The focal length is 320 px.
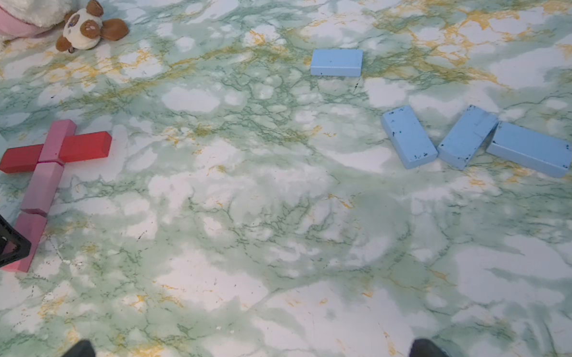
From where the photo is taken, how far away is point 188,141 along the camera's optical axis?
382 millimetres

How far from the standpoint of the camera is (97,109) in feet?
1.38

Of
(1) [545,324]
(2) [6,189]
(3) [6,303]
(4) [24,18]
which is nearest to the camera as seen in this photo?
(1) [545,324]

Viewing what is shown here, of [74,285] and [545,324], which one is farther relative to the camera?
[74,285]

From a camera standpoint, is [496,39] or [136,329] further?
[496,39]

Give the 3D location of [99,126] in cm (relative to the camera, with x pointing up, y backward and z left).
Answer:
(6.7, -40.8, 25.4)

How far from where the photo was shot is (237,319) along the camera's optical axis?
28.8 centimetres

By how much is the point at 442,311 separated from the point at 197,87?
0.35 m

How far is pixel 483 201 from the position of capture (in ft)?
1.07

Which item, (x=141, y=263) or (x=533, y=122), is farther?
(x=533, y=122)

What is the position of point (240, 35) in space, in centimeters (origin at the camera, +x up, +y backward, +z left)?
(19.3, -45.9, 6.7)

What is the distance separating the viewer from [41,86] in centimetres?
45.3

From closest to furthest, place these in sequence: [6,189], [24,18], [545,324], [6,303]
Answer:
[545,324]
[6,303]
[6,189]
[24,18]

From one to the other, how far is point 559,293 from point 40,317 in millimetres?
466

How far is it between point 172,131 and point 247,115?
0.10 meters

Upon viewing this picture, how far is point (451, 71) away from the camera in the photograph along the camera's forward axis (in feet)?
1.30

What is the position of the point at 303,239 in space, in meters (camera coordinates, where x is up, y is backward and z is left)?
(-0.054, -0.318, -0.016)

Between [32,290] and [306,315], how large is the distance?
0.941 ft

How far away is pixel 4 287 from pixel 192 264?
0.705 feet

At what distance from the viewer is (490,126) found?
1.129ft

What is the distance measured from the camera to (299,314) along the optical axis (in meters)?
0.29

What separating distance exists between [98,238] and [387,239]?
11.80 inches

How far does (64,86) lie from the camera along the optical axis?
17.64 inches
